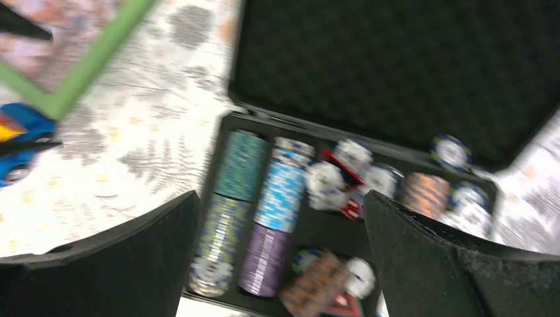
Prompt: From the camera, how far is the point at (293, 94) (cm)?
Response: I'd estimate 32.2 cm.

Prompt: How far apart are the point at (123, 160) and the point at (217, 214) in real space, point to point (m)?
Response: roughly 0.158 m

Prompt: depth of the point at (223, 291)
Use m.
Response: It's about 0.307 m away.

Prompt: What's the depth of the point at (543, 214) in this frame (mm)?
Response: Close to 377 mm.

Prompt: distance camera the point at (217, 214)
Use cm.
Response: The point at (217, 214) sits about 30.2 cm away.

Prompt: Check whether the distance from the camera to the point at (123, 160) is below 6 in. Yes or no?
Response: no

